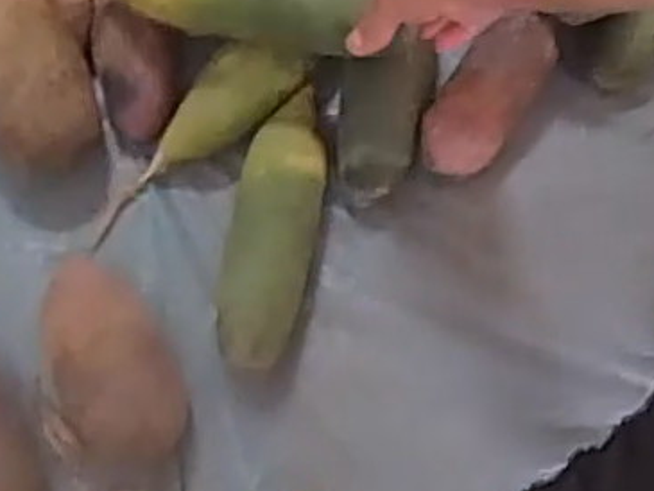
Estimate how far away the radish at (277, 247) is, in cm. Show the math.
Edges: (306, 87), (245, 371)
True size ≈ 19.5 cm
Size in pixels = √((306 - 245)² + (371 - 87)²) = 290 px
Focal length ≈ 1020 px
Depth = focal length · true size / size in pixels = 1020 · 19.5 / 290 = 68.6 cm
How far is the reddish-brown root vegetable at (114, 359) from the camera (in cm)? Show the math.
Edges: (65, 258), (159, 462)
True size ≈ 14.2 cm
Size in pixels = √((159 - 65)² + (462 - 258)²) = 225 px
Depth = focal length · true size / size in pixels = 1020 · 14.2 / 225 = 64.4 cm
